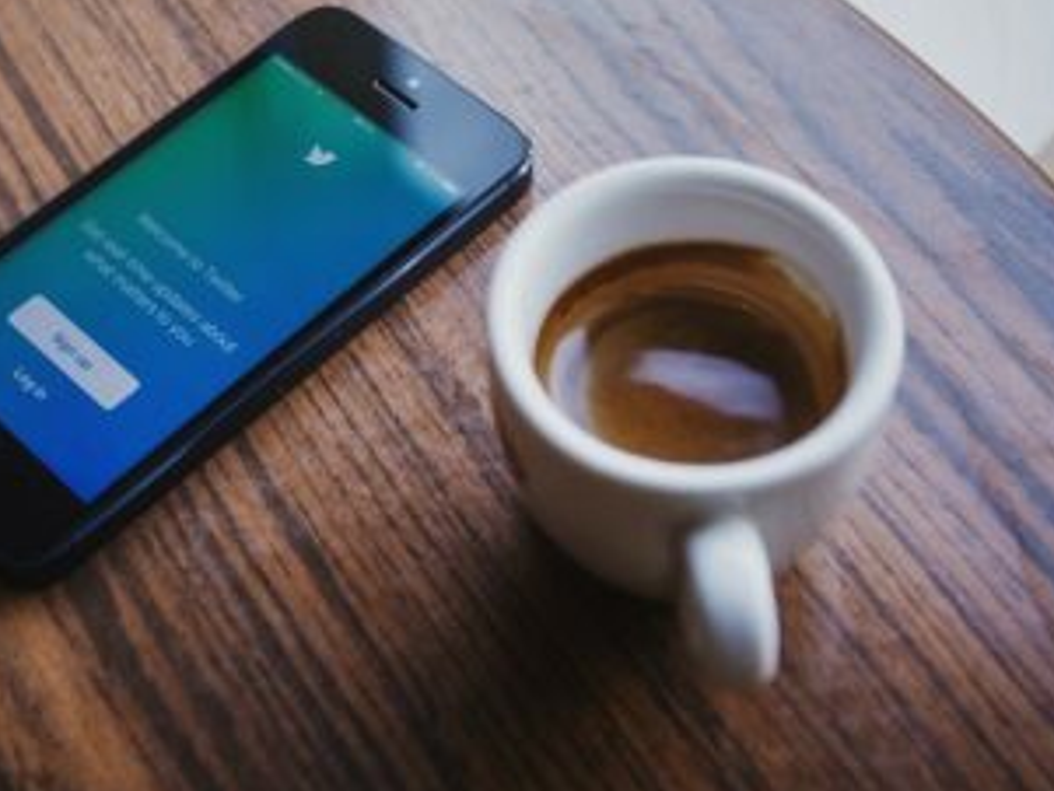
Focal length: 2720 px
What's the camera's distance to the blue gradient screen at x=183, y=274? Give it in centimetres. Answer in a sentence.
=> In this image, the depth of the blue gradient screen at x=183, y=274 is roughly 47.1 centimetres.
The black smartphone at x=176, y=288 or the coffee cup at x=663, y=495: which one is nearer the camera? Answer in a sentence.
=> Comparing how far the black smartphone at x=176, y=288 and the coffee cup at x=663, y=495 are from the camera, the nearer is the coffee cup.
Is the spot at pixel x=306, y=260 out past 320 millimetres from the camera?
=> Yes
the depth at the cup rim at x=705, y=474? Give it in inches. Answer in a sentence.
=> In this image, the depth of the cup rim at x=705, y=474 is roughly 15.4 inches.
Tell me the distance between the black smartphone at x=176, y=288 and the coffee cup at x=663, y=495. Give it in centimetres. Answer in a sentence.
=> In the real scene, the black smartphone at x=176, y=288 and the coffee cup at x=663, y=495 are separated by 11.2 centimetres, point to point.
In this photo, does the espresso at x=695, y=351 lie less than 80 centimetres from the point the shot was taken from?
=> Yes
